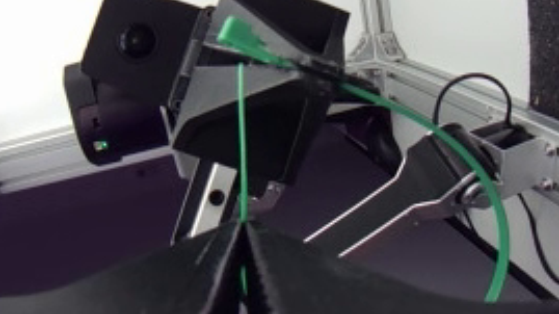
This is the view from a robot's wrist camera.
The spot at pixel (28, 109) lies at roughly 70.7 cm from the camera.
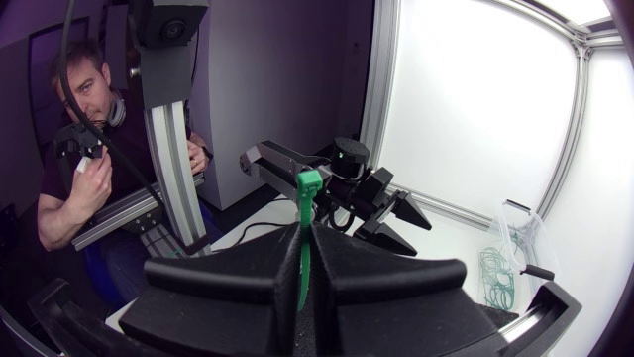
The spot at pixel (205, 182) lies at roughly 165.4 cm from the camera.
